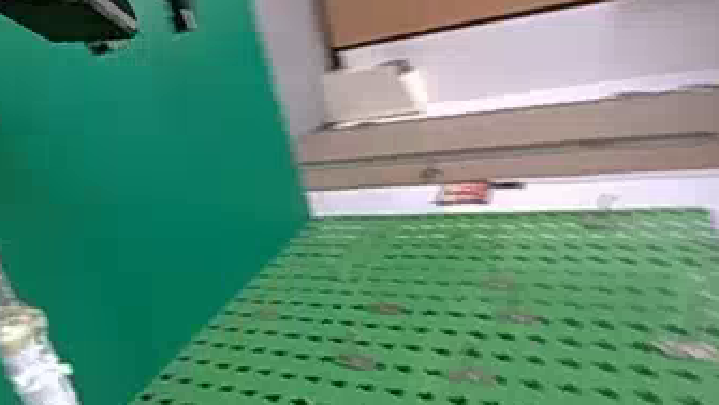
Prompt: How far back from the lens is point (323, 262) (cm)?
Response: about 115.3 cm

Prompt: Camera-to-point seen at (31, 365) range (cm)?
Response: about 40.5 cm

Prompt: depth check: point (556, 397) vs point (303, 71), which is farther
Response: point (303, 71)

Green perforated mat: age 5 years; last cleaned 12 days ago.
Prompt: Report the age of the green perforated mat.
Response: 5 years

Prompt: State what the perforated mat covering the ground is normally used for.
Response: Covering a floor for grip or drainage

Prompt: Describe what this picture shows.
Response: A blurry, tilted view of a room corner with a green floor mat full of holes, a plain green surface on the left, and a pale wall with a grey-brown band and a small red and white item near the floor.

